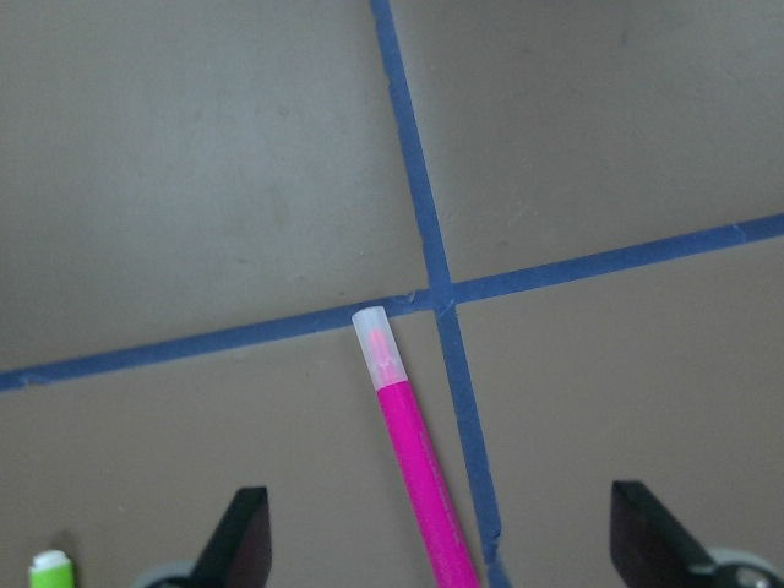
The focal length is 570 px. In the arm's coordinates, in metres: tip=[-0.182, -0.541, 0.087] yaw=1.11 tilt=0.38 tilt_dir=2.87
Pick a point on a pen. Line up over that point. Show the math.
Pen: at (429, 495)
Where the gripper would land: (439, 481)
Error right in the picture ≈ -0.005 m
Error up in the picture ≈ -0.006 m
Picture right, in the arm's axes = (cos(yaw), sin(yaw)) = (cos(1.11), sin(1.11)) = (0.445, 0.896)
Picture up, in the arm's axes = (-sin(yaw), cos(yaw)) = (-0.896, 0.445)
Move = error right × picture right + error up × picture up = -0.005 × (0.445, 0.896) + (-0.006) × (-0.896, 0.445) = (0.003, -0.007) m
Target = tip + move = (-0.182, -0.541) + (0.003, -0.007) = (-0.179, -0.548) m
Distance to move = √(0.003² + (-0.007)²) = 0.008 m
Lined up to begin with (within 0.02 m)? 0.008 < 0.02, so yes
